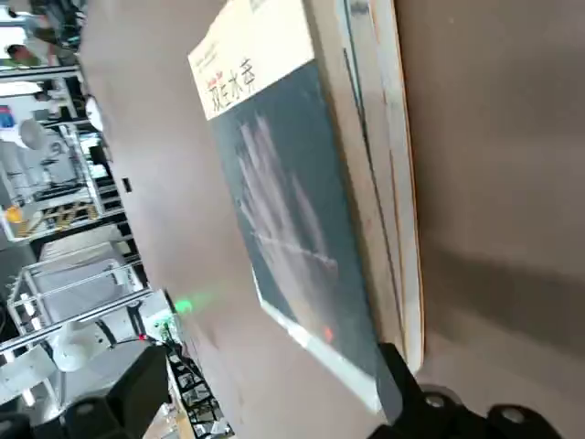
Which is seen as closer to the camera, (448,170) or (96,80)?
(448,170)

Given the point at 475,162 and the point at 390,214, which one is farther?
the point at 390,214

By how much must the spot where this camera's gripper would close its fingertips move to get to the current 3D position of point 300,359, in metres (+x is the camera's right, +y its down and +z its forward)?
(0.016, 0.110, 0.264)

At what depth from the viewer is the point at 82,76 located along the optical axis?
63.56 inches

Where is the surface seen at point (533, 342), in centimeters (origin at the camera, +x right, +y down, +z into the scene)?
(11.4, 5.8, 16.7)

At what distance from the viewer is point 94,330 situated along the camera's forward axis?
1.147 meters

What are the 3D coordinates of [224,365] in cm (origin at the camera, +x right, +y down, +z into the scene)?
(-16.5, 34.4, 84.0)

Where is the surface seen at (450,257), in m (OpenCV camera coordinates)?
(0.085, 0.020, 0.192)

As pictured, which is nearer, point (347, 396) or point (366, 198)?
point (366, 198)

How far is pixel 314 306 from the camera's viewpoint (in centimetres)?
22.7

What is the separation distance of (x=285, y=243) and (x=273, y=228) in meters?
0.016

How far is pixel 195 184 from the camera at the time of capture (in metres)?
0.585

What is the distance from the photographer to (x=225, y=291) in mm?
624

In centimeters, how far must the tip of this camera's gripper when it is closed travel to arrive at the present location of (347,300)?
5.0

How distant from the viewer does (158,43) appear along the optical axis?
52.1cm

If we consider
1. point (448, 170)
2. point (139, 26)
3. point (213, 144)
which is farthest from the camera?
point (139, 26)

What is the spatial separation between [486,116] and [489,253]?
66 millimetres

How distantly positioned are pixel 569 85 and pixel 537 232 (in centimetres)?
6.0

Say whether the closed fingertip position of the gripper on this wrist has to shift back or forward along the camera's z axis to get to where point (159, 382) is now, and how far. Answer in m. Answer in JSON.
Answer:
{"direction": "back", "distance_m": 0.022}

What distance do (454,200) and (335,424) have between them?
0.320 metres

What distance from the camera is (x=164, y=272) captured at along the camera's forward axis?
128.8cm

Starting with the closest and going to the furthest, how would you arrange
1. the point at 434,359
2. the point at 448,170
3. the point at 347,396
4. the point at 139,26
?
the point at 448,170 < the point at 434,359 < the point at 347,396 < the point at 139,26

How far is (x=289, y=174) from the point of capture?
0.197m

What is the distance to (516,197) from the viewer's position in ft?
0.505

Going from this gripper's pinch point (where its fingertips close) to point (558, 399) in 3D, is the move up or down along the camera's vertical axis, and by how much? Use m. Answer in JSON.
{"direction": "down", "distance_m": 0.029}

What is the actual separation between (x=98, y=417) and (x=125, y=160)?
128.0 centimetres

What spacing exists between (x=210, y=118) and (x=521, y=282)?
0.781 feet
